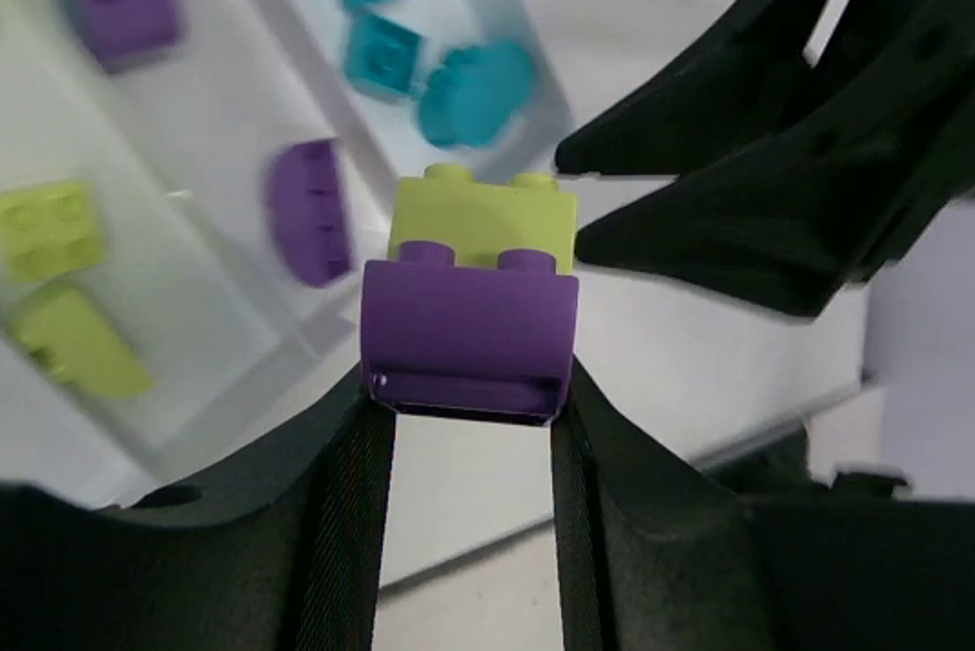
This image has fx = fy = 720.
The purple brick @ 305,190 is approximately 34 millimeters in width.
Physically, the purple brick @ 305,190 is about 62 millimeters in length.
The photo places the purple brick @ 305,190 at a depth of 303 millimeters.
